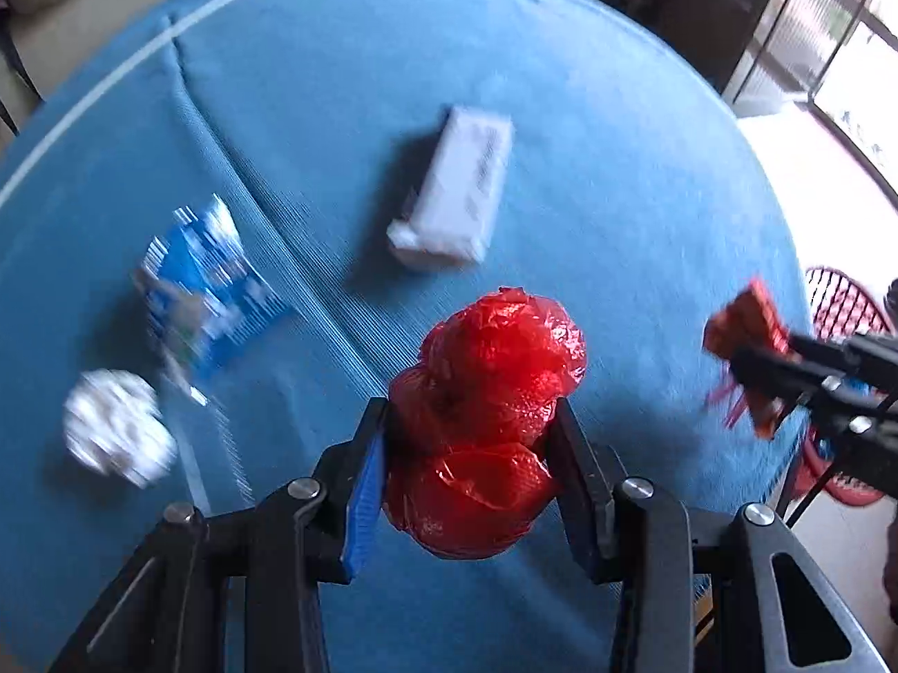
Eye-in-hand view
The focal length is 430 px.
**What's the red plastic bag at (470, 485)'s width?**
39mm

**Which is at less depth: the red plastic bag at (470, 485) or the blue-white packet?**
The red plastic bag

